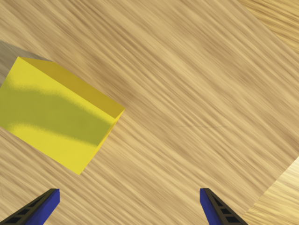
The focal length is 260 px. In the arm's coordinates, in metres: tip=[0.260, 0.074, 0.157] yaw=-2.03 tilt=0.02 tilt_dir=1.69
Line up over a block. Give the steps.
Block: at (56, 112)
Where the gripper would land: (139, 147)
Error right in the image ~ -0.048 m
Error up in the image ~ 0.039 m
Image right, in the arm's axes = (cos(yaw), sin(yaw)) = (cos(-2.03), sin(-2.03)) = (-0.443, -0.896)
Image up, in the arm's axes = (-sin(yaw), cos(yaw)) = (0.896, -0.443)
Move = error right * image right + error up * image up = -0.048 * (-0.443, -0.896) + 0.039 * (0.896, -0.443) = (0.056, 0.026) m
New position = tip + move = (0.260, 0.074) + (0.056, 0.026) = (0.316, 0.100) m
Distance to move = sqrt(0.056**2 + 0.026**2) = 0.062 m
Already lined up (within 0.02 m)? 0.062 >= 0.02, so no
